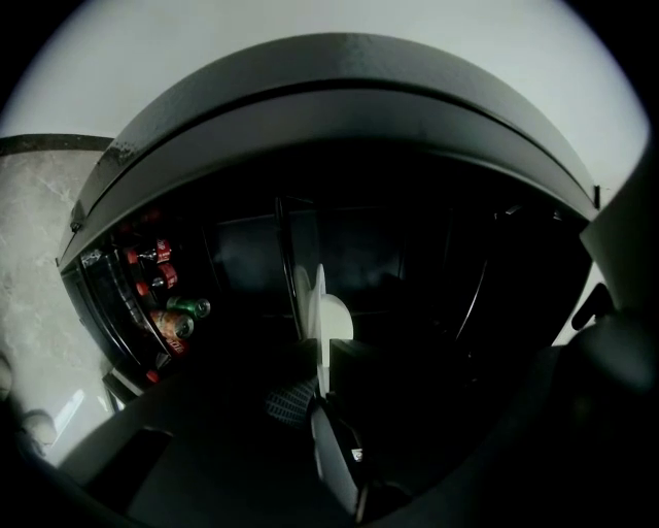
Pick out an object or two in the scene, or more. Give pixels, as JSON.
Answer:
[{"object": "plate", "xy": [327, 316]}]

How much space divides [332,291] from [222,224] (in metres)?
0.314

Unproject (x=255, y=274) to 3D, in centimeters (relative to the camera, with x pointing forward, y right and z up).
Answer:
(37.0, -18.4, -2.8)

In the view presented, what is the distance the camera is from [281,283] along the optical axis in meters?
0.377

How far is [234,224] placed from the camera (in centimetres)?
32.6

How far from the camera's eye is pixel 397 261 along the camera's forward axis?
0.361 metres

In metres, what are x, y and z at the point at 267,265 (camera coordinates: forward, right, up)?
(0.362, -0.150, -0.005)

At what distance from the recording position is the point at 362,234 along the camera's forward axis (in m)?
0.338

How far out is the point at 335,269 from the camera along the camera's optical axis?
0.367 metres

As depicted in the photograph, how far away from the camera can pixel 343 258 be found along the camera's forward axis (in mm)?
357

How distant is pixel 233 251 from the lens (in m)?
0.349

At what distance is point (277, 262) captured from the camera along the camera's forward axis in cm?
35.9
